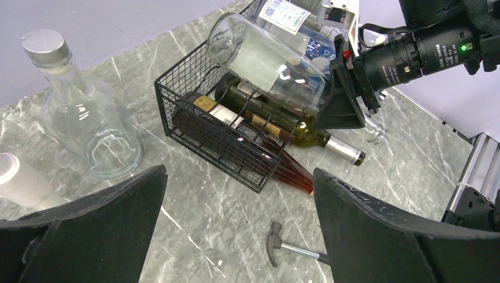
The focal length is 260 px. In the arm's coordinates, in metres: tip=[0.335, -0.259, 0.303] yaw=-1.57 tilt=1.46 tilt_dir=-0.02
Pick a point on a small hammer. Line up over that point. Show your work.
Small hammer: at (273, 243)
Going straight down, the gripper lands at: (213, 254)
Error right in the image ≈ 0.090 m
Error up in the image ≈ 0.018 m
Image right, in the arm's axes = (cos(yaw), sin(yaw)) = (cos(-1.57), sin(-1.57)) = (0.001, -1.000)
Image up, in the arm's axes = (-sin(yaw), cos(yaw)) = (1.000, 0.001)
Move = error right × image right + error up × image up = 0.090 × (0.001, -1.000) + 0.018 × (1.000, 0.001) = (0.018, -0.090) m
Goal = tip + move = (0.335, -0.259) + (0.018, -0.090) = (0.353, -0.349) m
Distance to move = √(0.018² + (-0.090)²) = 0.092 m
Already lined up (within 0.02 m)? 0.092 ≥ 0.02, so no
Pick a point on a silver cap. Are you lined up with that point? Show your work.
Silver cap: at (44, 44)
Going straight down, the gripper lands at: (213, 254)
Error right in the image ≈ -0.175 m
Error up in the image ≈ 0.130 m
Image right, in the arm's axes = (cos(yaw), sin(yaw)) = (cos(-1.57), sin(-1.57)) = (0.001, -1.000)
Image up, in the arm's axes = (-sin(yaw), cos(yaw)) = (1.000, 0.001)
Move = error right × image right + error up × image up = -0.175 × (0.001, -1.000) + 0.130 × (1.000, 0.001) = (0.130, 0.175) m
Goal = tip + move = (0.335, -0.259) + (0.130, 0.175) = (0.465, -0.084) m
Distance to move = √(0.130² + 0.175²) = 0.218 m
Lined up (within 0.02 m)? 0.218 ≥ 0.02, so no
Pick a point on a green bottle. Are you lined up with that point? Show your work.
Green bottle: at (233, 91)
Going straight down, the gripper lands at: (213, 254)
Error right in the image ≈ 0.010 m
Error up in the image ≈ 0.261 m
Image right, in the arm's axes = (cos(yaw), sin(yaw)) = (cos(-1.57), sin(-1.57)) = (0.001, -1.000)
Image up, in the arm's axes = (-sin(yaw), cos(yaw)) = (1.000, 0.001)
Move = error right × image right + error up × image up = 0.010 × (0.001, -1.000) + 0.261 × (1.000, 0.001) = (0.261, -0.010) m
Goal = tip + move = (0.335, -0.259) + (0.261, -0.010) = (0.596, -0.269) m
Distance to move = √(0.261² + (-0.010)²) = 0.261 m
Lined up (within 0.02 m)? 0.261 ≥ 0.02, so no
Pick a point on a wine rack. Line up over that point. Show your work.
Wine rack: at (193, 76)
Going straight down, the gripper lands at: (213, 254)
Error right in the image ≈ -0.072 m
Error up in the image ≈ 0.348 m
Image right, in the arm's axes = (cos(yaw), sin(yaw)) = (cos(-1.57), sin(-1.57)) = (0.001, -1.000)
Image up, in the arm's axes = (-sin(yaw), cos(yaw)) = (1.000, 0.001)
Move = error right × image right + error up × image up = -0.072 × (0.001, -1.000) + 0.348 × (1.000, 0.001) = (0.348, 0.072) m
Goal = tip + move = (0.335, -0.259) + (0.348, 0.072) = (0.683, -0.187) m
Distance to move = √(0.348² + 0.072²) = 0.355 m
Already lined up (within 0.02 m)? 0.355 ≥ 0.02, so no
